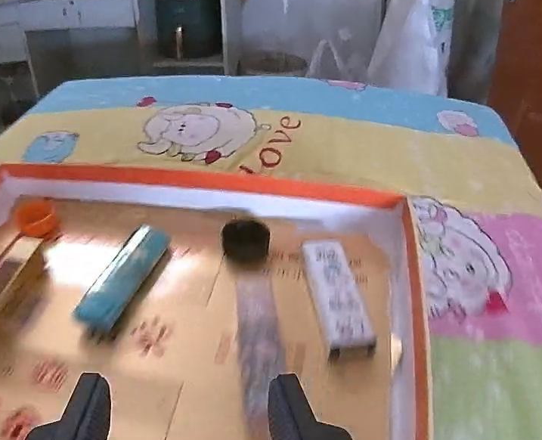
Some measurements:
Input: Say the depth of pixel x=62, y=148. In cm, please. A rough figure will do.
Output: I'd say 40 cm.
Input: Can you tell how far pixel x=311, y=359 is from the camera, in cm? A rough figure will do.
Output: The depth is 23 cm.
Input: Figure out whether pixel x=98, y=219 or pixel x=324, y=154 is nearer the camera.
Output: It looks like pixel x=98, y=219 is nearer.
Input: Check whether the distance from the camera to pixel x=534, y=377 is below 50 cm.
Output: yes
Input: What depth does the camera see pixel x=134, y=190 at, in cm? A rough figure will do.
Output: Roughly 32 cm from the viewpoint.
